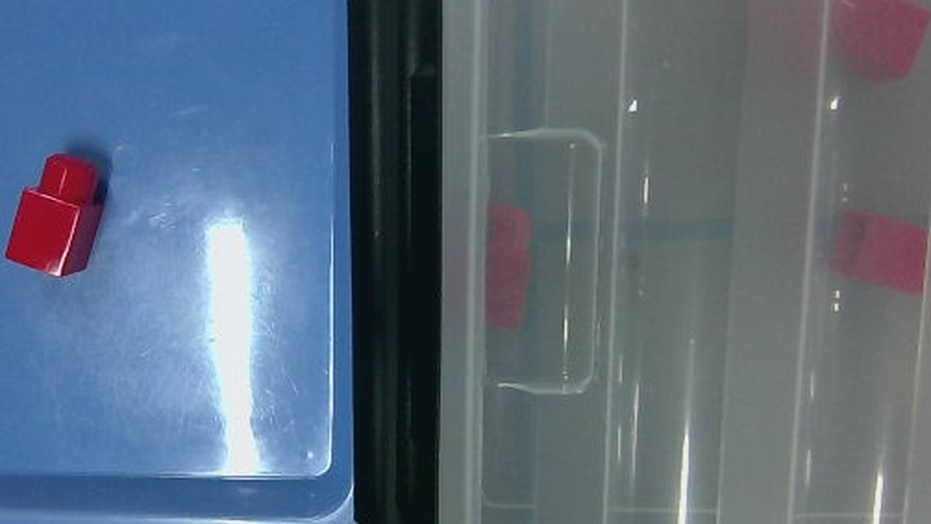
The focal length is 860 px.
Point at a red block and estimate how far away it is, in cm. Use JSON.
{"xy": [56, 221], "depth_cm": 41.9}
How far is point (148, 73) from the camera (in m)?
0.438
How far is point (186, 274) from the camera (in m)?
0.452
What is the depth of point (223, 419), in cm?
46.2
